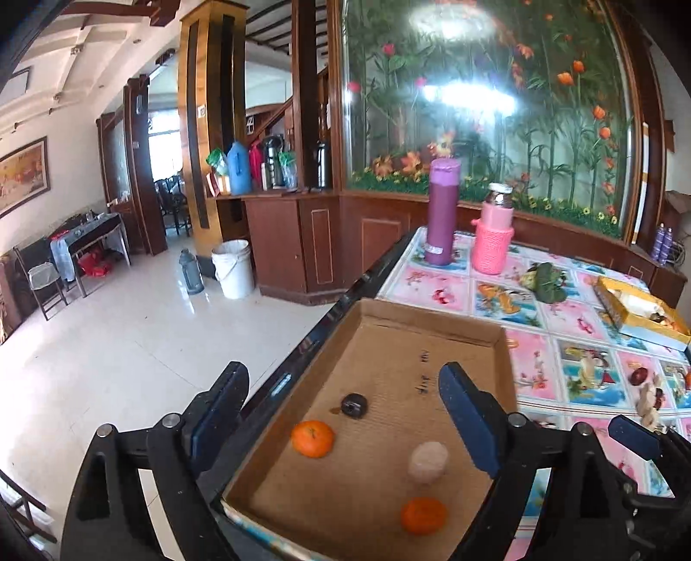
Depth to pixel <544, 190>, please. Answer in cm.
Answer: 106.3
How far from the camera would you say pixel <343, 112> is, in cm?
Answer: 127.8
Estimate depth: pixel <387, 139>. Answer in cm.
Answer: 129.0
